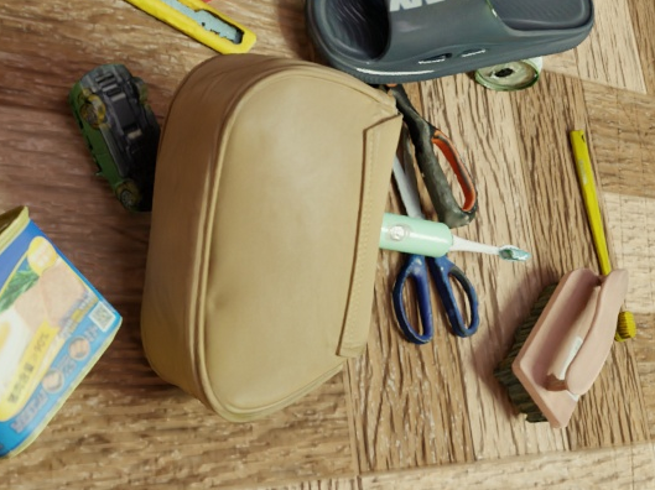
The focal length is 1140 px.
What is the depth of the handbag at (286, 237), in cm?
66.4
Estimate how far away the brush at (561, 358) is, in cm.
88.1
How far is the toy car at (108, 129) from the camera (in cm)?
67.7
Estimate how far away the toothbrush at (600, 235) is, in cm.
100.1
